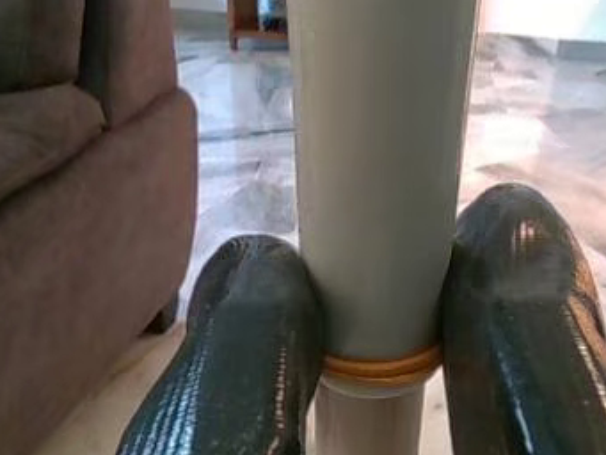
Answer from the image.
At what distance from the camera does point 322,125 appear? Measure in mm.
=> 89 mm.
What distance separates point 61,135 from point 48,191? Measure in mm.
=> 71 mm.
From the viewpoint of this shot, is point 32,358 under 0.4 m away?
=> No.
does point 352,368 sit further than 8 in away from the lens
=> No.
